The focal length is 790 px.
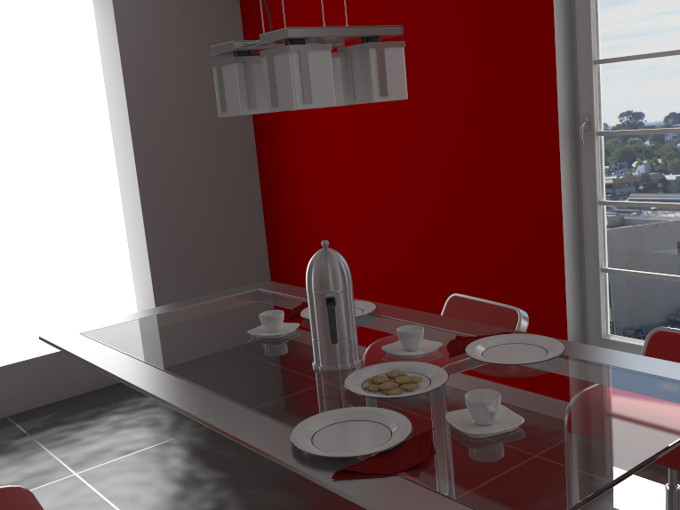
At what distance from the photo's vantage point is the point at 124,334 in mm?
2228

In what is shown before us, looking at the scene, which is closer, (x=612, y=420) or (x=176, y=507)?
(x=612, y=420)

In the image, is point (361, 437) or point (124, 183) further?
point (124, 183)

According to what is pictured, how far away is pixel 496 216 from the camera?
12.8ft

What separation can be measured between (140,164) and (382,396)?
3.76 m

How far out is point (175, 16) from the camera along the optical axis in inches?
197

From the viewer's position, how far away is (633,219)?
345 cm

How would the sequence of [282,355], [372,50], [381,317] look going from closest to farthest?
[372,50] → [282,355] → [381,317]

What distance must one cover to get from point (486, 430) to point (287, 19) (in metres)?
4.02

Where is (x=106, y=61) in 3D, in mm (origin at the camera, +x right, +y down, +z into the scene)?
(-1479, -1223, 4974)

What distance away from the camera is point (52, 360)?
470 centimetres

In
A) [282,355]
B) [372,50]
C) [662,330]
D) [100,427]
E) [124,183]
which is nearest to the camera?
[372,50]

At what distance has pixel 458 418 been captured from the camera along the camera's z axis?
1.40 metres

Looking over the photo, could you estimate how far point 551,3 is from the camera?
135 inches

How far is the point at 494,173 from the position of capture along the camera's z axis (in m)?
3.85

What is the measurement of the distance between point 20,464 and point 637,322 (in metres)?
3.02

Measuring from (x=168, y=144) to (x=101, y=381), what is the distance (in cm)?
156

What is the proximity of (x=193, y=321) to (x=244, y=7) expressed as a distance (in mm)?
3477

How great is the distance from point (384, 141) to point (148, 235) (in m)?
1.66

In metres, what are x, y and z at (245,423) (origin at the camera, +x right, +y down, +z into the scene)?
(-0.18, 0.32, 1.50)

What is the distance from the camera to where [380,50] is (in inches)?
64.7

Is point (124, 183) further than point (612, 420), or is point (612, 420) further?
point (124, 183)

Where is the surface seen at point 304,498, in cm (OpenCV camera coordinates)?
(-15, 101, 326)
